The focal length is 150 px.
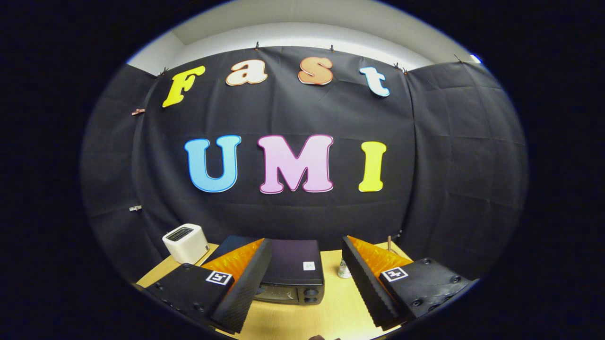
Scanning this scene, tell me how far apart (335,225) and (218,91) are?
1159mm

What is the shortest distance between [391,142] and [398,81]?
616 mm

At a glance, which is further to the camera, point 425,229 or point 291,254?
point 425,229

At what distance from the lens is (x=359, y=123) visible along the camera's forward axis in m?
0.805

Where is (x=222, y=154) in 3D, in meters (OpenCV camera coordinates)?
(-0.445, -0.132, 0.732)

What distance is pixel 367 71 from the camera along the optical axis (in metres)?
0.765

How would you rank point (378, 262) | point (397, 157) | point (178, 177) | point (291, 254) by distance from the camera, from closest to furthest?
point (378, 262) → point (291, 254) → point (178, 177) → point (397, 157)

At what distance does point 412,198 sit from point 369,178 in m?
0.406

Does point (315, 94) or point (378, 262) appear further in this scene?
point (315, 94)

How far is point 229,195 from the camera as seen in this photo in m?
0.760

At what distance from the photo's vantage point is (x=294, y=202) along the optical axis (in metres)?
0.810

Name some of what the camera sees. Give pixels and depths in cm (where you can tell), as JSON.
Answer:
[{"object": "small pale bottle", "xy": [343, 269], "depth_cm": 44.0}, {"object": "thin upright stick", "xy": [389, 243]}, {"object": "oven", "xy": [293, 274]}, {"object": "table", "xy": [331, 311]}, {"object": "white box", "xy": [185, 243], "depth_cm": 42.5}]

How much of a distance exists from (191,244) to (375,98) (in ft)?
4.380

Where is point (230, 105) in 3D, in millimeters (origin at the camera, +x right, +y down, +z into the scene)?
(-424, -451, 701)

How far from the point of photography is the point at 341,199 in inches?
33.06

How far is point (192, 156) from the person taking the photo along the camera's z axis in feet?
2.302

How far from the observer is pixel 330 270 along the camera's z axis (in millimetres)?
494

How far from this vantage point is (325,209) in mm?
835
